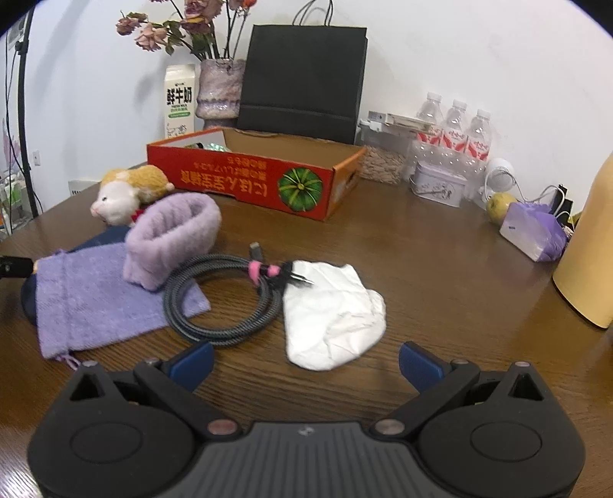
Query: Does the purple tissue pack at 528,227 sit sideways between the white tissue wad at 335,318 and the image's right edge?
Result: yes
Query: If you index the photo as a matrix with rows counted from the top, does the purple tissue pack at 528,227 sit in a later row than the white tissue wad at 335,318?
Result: no
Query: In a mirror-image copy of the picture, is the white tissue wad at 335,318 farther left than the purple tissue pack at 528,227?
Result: no
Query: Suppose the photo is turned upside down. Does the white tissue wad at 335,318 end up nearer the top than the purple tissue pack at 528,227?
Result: yes
